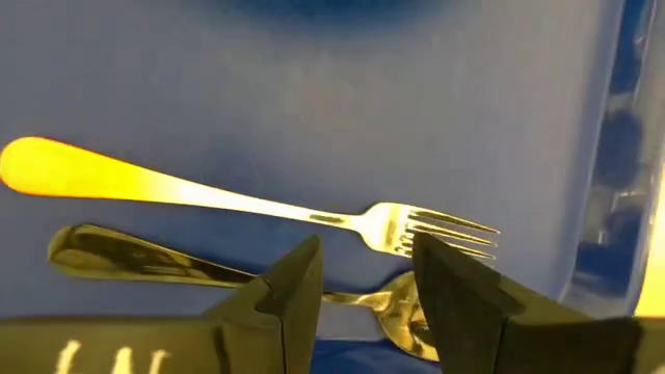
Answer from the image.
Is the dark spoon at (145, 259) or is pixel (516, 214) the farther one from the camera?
Pixel (516, 214).
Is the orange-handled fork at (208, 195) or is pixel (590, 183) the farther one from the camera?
Pixel (590, 183).
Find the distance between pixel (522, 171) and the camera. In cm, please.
Close to 16.6 cm.
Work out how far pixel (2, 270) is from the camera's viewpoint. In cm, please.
10.8 cm or so.
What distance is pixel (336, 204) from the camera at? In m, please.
Roughly 0.139 m from the viewpoint.
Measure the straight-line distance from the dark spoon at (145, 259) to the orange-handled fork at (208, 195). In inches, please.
Straight line: 1.2 in.
